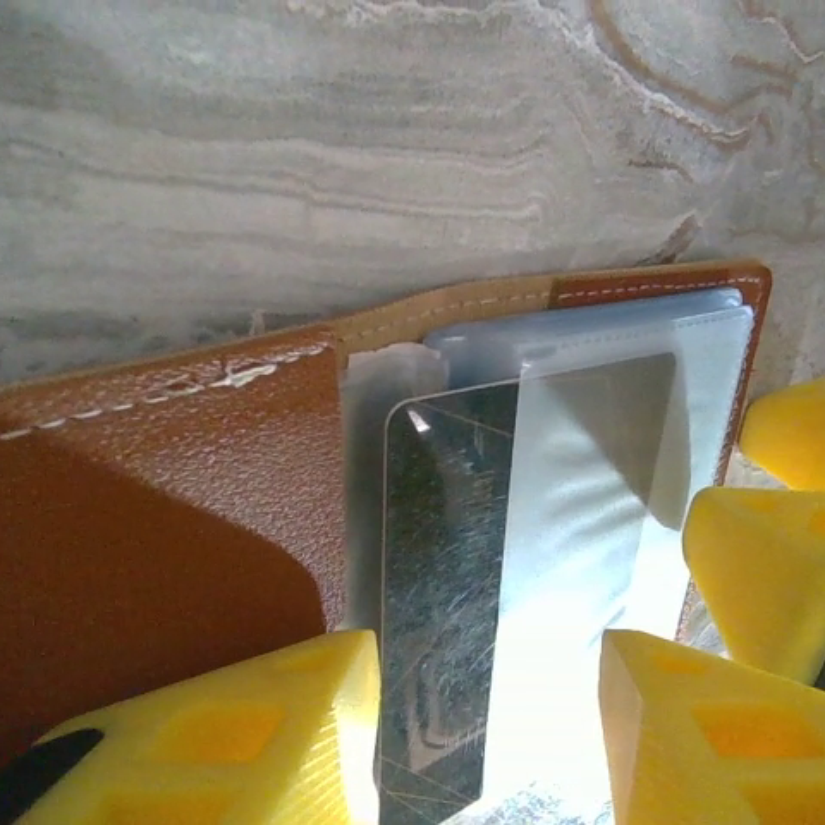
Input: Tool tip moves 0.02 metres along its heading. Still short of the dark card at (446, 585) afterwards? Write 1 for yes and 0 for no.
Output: 0
